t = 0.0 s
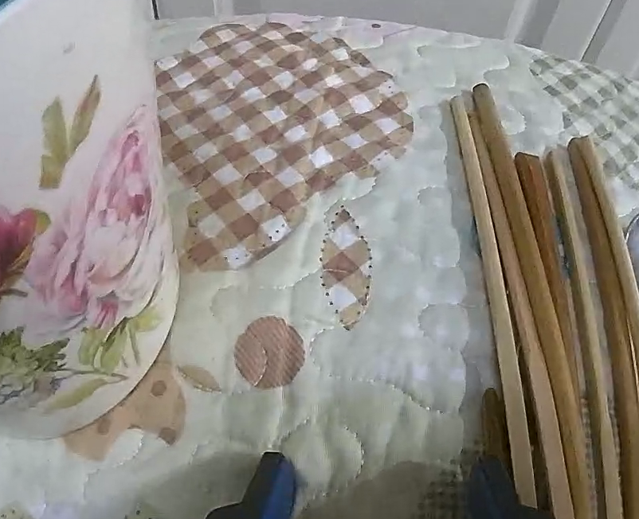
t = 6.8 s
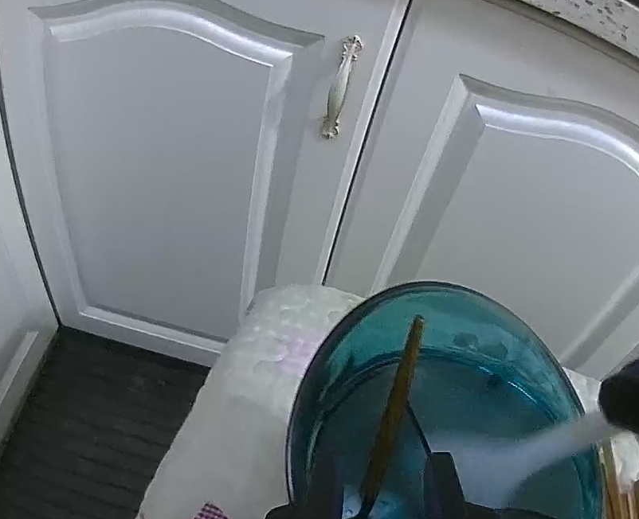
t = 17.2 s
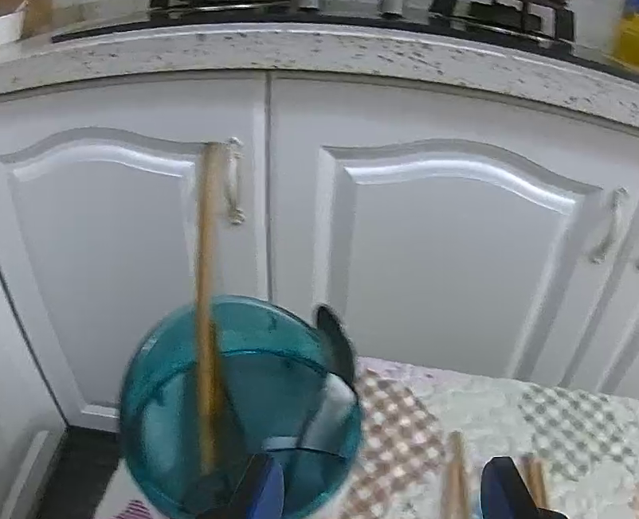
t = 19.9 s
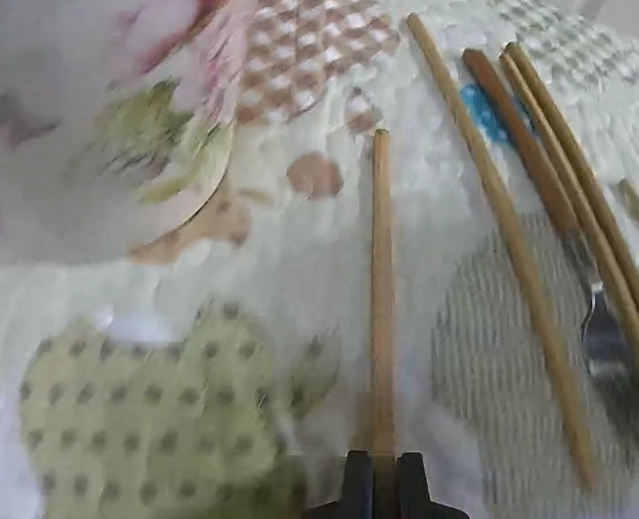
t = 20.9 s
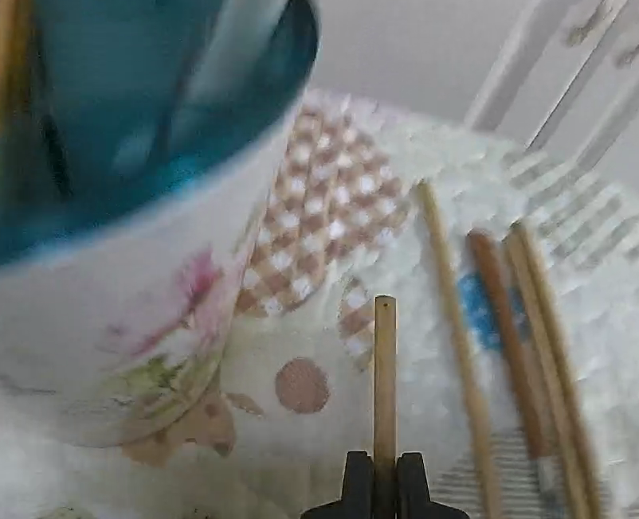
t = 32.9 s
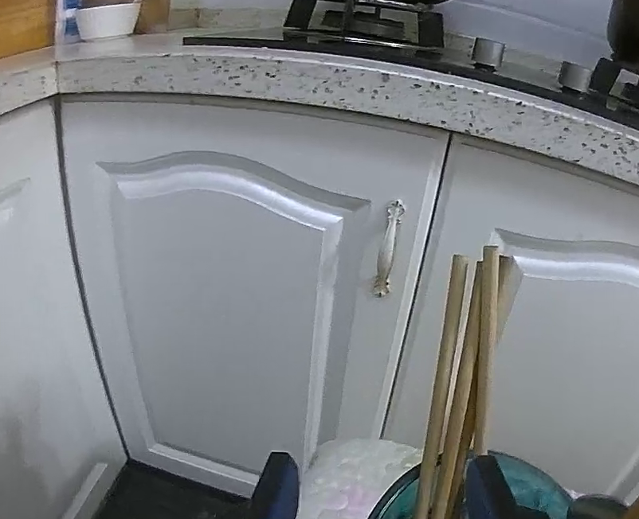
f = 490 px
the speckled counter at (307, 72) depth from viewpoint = 412 mm
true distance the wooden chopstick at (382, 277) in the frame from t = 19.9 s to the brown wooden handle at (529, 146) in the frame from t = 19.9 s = 95 mm
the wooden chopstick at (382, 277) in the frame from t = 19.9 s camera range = 155 mm
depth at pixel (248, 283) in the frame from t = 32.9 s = 565 mm
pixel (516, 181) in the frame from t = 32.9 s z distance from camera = 426 mm
